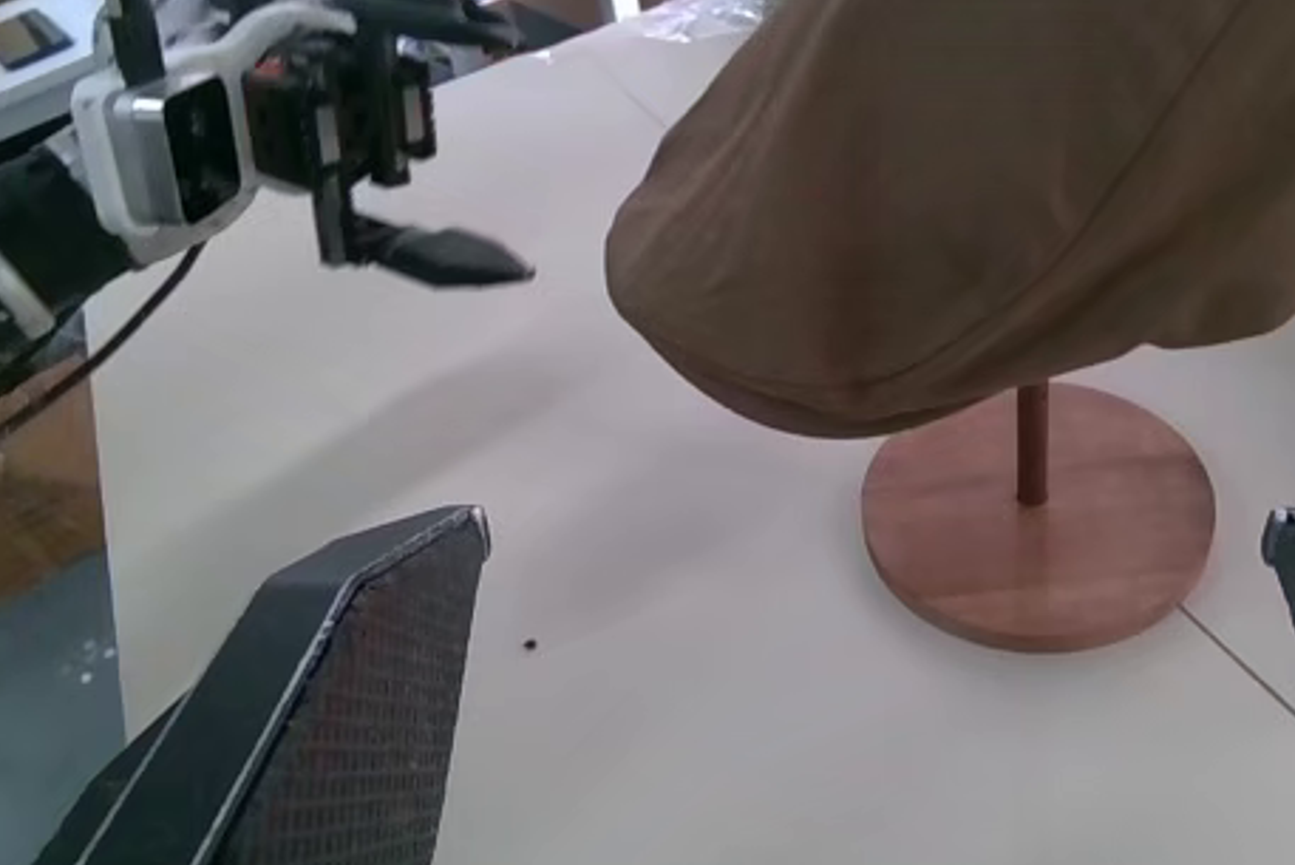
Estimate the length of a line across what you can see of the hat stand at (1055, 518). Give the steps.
Real size ≈ 13.5 cm
Edge pixels: (883, 576), (1203, 470)
Size in pixels = √((1203 − 883)² + (576 − 470)²) = 337 px
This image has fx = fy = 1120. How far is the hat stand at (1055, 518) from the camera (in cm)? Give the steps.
Distance from the camera = focal length × real size / size in pixels = 1120 × 13.5 / 337 = 44.9 cm
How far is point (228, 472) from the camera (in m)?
0.55
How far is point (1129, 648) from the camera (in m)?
0.40
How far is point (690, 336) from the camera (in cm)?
32.6
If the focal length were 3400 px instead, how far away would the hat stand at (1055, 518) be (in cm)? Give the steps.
Distance from the camera = focal length × real size / size in pixels = 3400 × 13.5 / 337 = 136.2 cm
